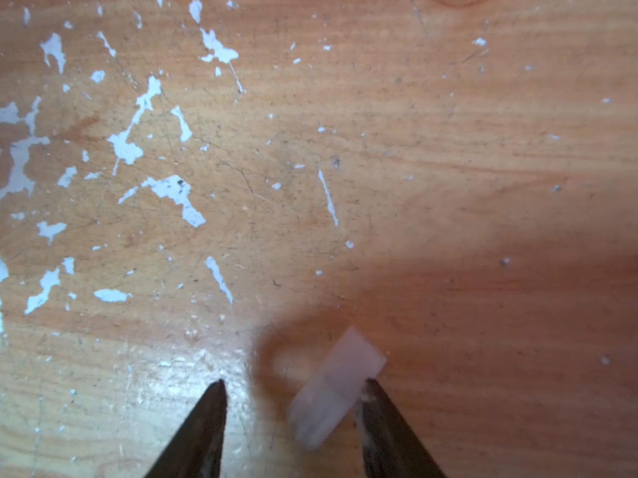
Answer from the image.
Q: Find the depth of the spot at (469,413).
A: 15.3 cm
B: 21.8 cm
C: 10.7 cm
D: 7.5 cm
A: C
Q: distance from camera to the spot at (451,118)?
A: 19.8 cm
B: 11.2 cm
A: B
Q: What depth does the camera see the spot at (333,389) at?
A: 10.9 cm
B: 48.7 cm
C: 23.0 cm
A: A
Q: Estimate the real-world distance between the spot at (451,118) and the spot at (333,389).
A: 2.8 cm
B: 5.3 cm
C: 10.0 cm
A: C
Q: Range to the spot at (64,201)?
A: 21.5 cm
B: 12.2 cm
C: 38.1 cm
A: B
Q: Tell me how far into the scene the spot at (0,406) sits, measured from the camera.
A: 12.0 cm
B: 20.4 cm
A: A
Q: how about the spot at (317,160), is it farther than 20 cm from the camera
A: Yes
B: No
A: B
